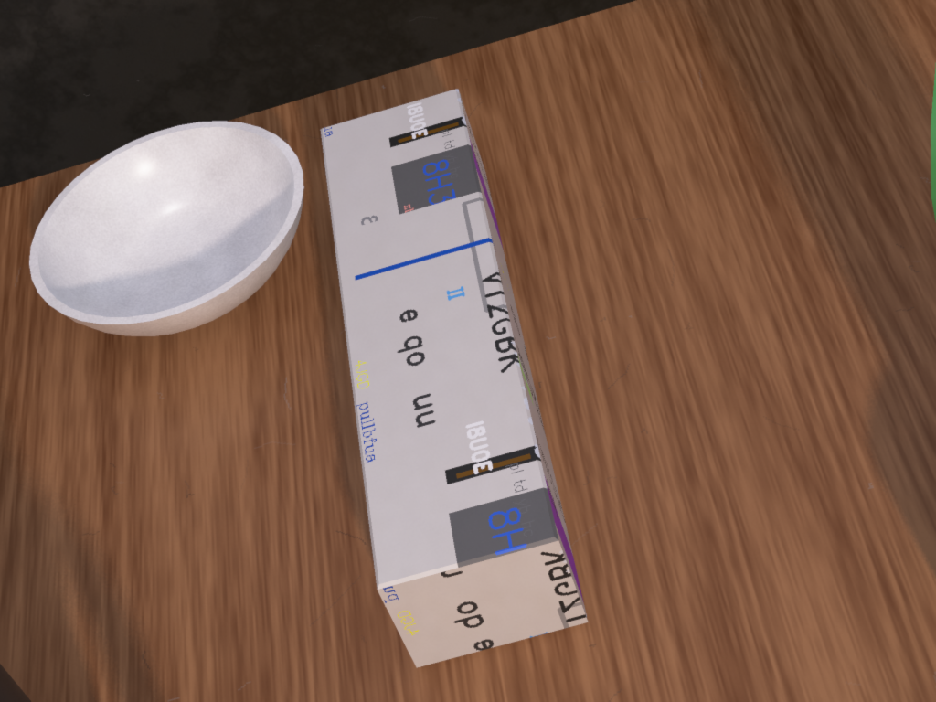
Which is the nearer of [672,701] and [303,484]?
[672,701]

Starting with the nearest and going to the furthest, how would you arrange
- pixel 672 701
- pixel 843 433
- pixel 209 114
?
pixel 672 701 < pixel 843 433 < pixel 209 114

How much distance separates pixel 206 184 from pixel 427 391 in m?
0.163

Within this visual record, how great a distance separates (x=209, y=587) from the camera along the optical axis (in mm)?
469

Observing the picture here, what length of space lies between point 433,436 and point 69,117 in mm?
552

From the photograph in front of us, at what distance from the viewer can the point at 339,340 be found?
20.53 inches

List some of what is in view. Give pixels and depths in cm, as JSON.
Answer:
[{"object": "box", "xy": [443, 389], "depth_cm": 44.6}]

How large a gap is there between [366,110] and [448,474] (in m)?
0.207

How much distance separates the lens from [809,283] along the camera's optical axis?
489 mm

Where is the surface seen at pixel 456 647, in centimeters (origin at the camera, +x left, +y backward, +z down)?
(0.3, -42.9, 7.4)

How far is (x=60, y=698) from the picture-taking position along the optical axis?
17.96 inches

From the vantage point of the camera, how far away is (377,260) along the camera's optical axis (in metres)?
0.486

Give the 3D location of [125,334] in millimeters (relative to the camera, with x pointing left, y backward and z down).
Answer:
(104, -522, -5)

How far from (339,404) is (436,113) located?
0.095 m

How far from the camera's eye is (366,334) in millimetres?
467

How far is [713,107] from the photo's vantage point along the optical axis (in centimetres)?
55.1

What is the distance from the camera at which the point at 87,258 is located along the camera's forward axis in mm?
561

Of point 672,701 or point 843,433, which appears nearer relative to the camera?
point 672,701
